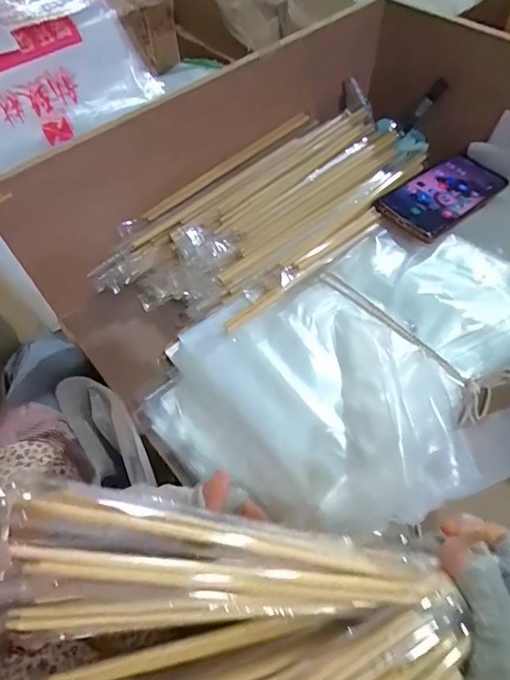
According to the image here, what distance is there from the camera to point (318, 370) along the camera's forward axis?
408mm

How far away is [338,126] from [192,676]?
1.835ft

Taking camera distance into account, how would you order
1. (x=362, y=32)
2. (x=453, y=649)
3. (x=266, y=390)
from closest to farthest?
(x=453, y=649) → (x=266, y=390) → (x=362, y=32)

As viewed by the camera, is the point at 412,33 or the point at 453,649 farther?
the point at 412,33

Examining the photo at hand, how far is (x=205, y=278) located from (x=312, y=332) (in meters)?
0.12

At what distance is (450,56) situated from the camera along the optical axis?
0.65 metres

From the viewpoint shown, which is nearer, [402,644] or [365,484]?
[402,644]

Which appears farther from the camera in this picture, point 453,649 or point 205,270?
point 205,270

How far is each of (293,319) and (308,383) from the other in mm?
72

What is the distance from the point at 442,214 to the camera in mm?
484

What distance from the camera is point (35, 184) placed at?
1.294 ft

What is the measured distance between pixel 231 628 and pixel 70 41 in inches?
37.70

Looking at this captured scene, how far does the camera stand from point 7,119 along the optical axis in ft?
2.45

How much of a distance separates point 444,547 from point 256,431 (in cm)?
16.2

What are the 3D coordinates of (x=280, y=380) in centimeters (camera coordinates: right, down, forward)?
(2.2, 3.5, 38.9)

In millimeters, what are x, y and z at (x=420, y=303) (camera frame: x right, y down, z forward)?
(155, -34, 428)

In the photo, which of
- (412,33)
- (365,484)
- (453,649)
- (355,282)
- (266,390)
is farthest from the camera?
(412,33)

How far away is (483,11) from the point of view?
1079 millimetres

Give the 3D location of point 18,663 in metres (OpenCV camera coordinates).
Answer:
(-0.169, 0.231, 0.318)

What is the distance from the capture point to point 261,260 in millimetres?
465

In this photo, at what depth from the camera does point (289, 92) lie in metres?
0.53

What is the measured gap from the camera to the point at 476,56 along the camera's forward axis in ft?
2.20

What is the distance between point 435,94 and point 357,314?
30.4 centimetres
